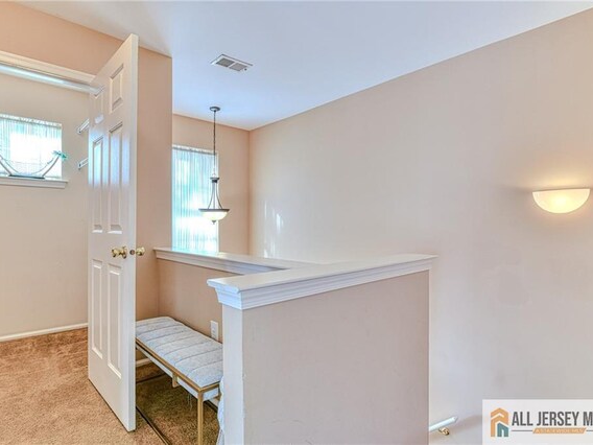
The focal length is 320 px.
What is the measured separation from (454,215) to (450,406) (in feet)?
5.44

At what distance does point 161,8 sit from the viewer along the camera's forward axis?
6.97 feet

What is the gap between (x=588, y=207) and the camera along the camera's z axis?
2.24 m

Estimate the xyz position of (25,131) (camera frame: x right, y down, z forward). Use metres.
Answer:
(-2.54, -0.85, 2.87)

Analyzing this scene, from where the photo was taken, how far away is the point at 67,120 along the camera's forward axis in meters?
3.11

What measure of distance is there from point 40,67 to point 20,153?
119cm

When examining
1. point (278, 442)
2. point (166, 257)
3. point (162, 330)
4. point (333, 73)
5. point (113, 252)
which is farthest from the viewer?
point (333, 73)

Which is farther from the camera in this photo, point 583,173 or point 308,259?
point 308,259

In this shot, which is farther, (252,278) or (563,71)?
(563,71)

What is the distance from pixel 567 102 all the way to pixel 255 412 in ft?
9.18

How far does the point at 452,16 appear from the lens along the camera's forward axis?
2.30 meters

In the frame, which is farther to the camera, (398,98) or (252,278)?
(398,98)

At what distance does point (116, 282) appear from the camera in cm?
174

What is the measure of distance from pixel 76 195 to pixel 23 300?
1.08m

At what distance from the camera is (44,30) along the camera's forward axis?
211 centimetres

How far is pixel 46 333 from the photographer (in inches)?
114

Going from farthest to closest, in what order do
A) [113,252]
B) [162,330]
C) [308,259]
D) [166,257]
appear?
[308,259] > [166,257] > [162,330] > [113,252]

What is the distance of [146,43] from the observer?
99.2 inches

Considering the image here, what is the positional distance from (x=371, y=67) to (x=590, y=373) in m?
2.88

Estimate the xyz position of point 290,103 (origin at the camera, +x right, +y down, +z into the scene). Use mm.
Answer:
(-78, -1475, 3982)

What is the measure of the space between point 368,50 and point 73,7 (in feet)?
7.20

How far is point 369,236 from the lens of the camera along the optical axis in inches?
139

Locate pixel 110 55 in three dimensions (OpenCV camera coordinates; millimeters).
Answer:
(-1445, -1288, 2407)
